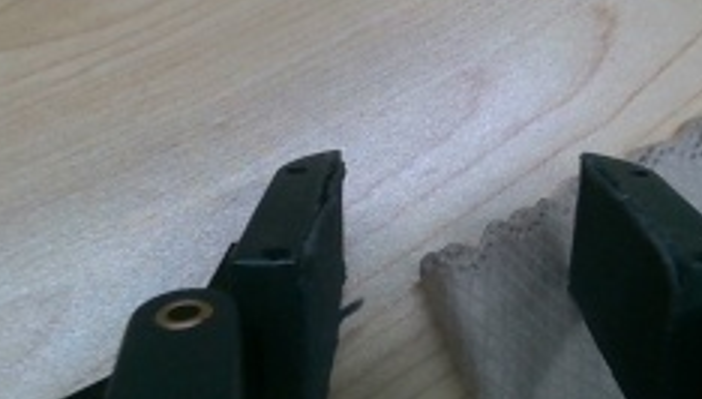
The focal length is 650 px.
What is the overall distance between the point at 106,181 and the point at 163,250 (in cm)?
1.7

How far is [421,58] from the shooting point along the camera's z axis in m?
0.127

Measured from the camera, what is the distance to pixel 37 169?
117 millimetres

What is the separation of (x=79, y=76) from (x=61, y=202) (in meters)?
0.025

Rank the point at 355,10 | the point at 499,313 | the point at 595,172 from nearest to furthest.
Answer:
1. the point at 595,172
2. the point at 499,313
3. the point at 355,10

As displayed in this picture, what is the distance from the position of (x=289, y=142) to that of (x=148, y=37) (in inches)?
1.40

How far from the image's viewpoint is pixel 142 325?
0.068m

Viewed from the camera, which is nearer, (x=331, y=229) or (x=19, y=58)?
(x=331, y=229)

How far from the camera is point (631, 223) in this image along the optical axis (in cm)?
7.6

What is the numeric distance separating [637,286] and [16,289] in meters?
0.094

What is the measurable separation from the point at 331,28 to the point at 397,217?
4.1 cm

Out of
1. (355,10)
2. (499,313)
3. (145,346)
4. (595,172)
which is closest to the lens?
(145,346)

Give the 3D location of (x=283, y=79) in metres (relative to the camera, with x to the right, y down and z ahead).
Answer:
(-0.013, -0.023, 0.125)

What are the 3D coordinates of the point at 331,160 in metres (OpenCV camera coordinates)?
(-0.003, -0.006, 0.094)

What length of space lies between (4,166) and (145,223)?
27 millimetres

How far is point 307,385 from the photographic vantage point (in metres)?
0.075

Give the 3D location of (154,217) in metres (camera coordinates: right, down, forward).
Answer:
(-0.033, 0.003, 0.114)

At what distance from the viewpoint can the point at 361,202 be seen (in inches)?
4.57

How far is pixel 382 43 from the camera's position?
12.8cm

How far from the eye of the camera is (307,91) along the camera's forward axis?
0.124 m

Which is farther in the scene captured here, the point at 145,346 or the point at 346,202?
the point at 346,202

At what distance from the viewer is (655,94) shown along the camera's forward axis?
0.126m

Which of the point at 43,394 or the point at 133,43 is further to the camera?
the point at 133,43
